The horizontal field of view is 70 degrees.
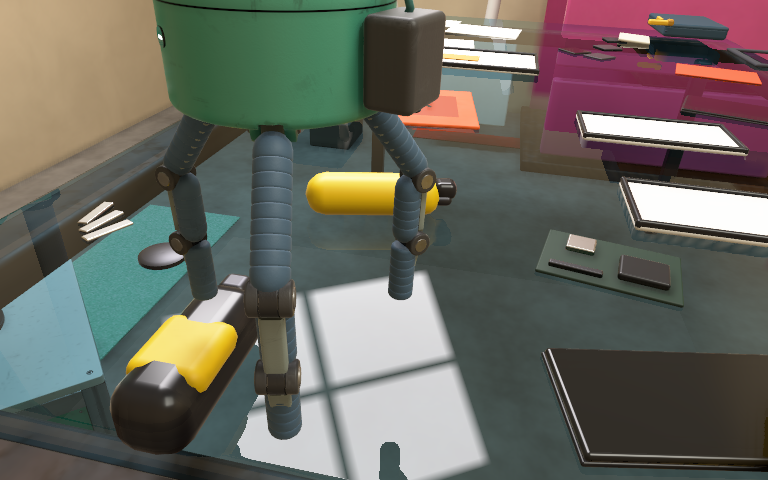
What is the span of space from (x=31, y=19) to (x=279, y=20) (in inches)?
109.20

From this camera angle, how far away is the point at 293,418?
248mm

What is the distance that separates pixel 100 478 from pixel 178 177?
20.3cm

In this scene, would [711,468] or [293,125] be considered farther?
[711,468]

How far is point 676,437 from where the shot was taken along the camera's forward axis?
0.344 metres

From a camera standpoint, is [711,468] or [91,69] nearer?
[711,468]

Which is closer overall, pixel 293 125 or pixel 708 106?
pixel 293 125

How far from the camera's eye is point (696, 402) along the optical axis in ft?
1.218

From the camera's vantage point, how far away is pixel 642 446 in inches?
13.28

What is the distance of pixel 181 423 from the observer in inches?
12.29

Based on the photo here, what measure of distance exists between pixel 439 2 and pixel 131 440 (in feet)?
11.489

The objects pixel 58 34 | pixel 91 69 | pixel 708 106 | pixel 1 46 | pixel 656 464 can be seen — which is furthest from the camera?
pixel 91 69

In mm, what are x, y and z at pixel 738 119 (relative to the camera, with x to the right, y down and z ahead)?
(638, -217, 985)

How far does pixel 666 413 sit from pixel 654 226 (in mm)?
290

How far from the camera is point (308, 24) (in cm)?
19.3

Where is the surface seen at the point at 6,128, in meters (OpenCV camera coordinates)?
(-1.597, -0.472, 2.315)

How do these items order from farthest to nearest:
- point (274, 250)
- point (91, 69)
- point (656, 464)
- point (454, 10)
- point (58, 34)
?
point (454, 10)
point (91, 69)
point (58, 34)
point (656, 464)
point (274, 250)

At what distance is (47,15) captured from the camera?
244.1 centimetres

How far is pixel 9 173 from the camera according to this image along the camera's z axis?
236.1cm

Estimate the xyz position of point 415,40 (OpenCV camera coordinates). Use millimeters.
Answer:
(11, -72, 197)

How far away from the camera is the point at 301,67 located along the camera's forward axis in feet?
0.655

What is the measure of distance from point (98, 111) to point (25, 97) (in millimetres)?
461

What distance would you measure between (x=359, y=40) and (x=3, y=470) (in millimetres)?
355
